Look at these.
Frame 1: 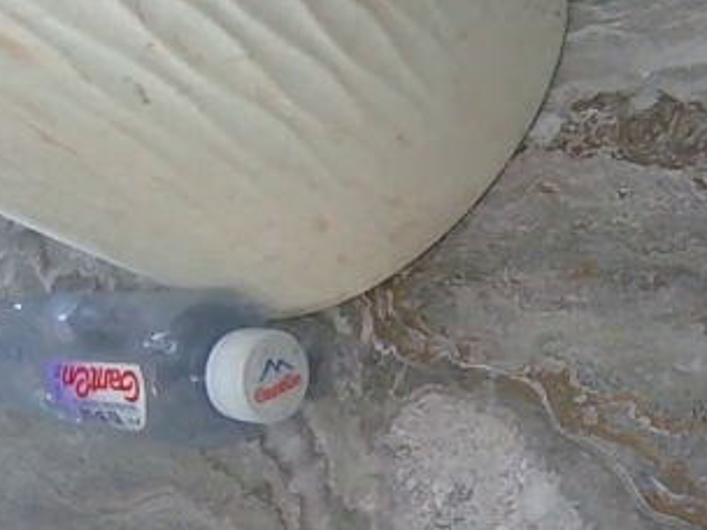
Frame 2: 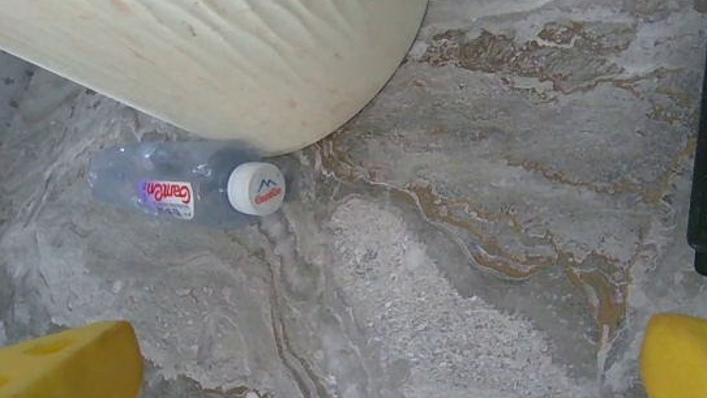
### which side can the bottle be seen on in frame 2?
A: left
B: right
A: left

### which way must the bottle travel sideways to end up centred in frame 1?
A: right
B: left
A: right

